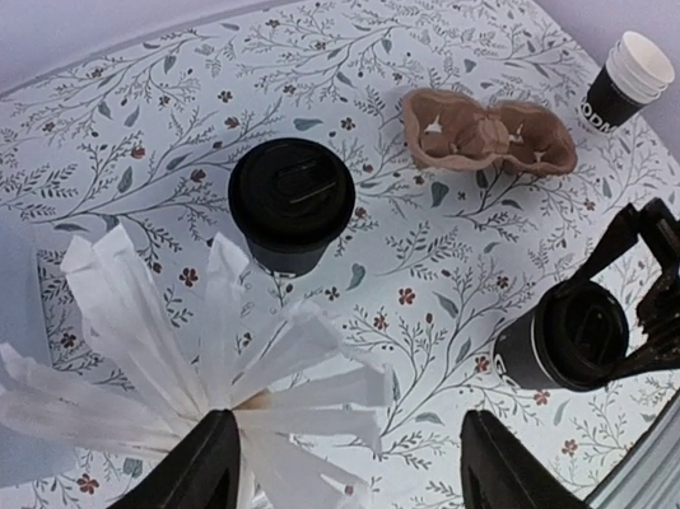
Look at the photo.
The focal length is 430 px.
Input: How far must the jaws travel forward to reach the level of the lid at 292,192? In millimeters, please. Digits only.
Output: 202
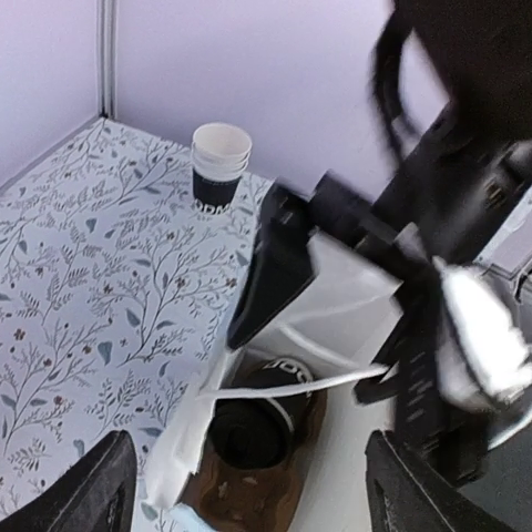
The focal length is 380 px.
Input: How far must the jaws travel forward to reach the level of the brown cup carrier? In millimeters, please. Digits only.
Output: 153
